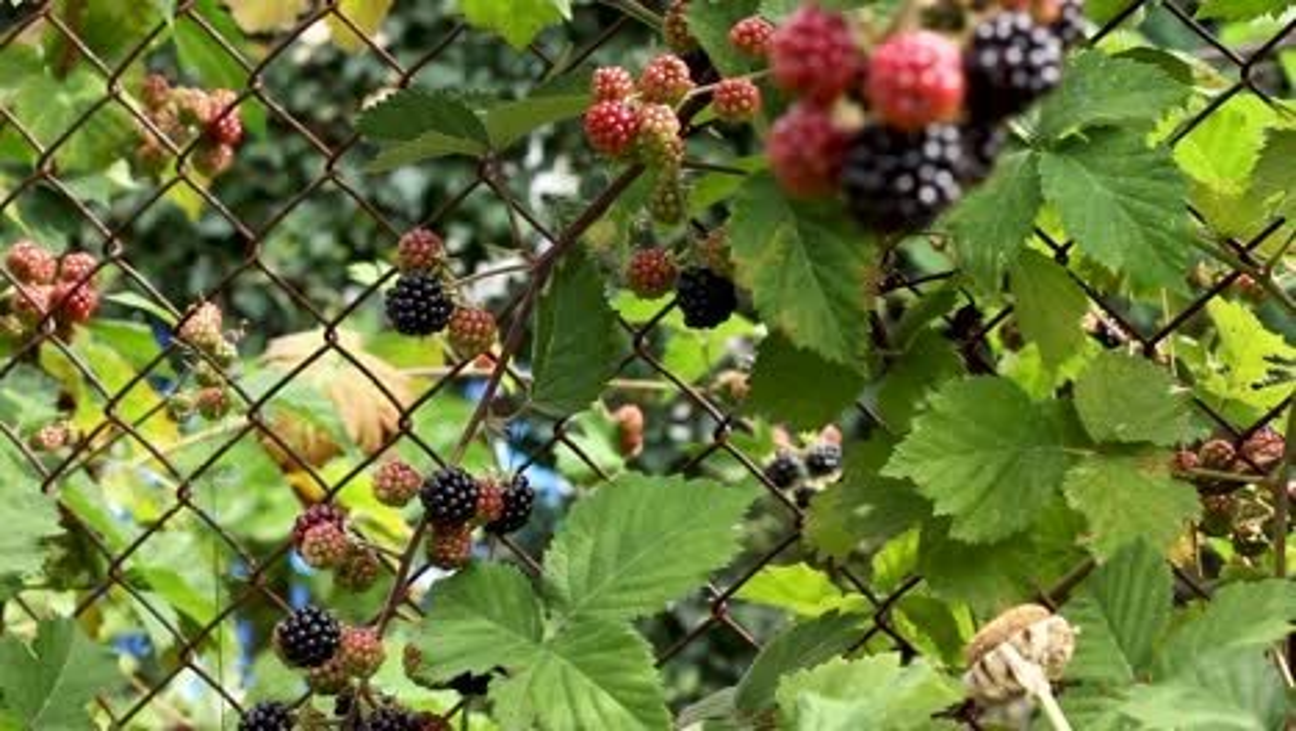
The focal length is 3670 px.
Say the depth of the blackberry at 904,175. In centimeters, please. 62.4 centimeters
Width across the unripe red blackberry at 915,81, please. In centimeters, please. 1.7 centimeters
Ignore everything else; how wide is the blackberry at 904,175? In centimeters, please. 1.9 centimeters
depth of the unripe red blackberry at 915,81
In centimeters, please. 60.3 centimeters
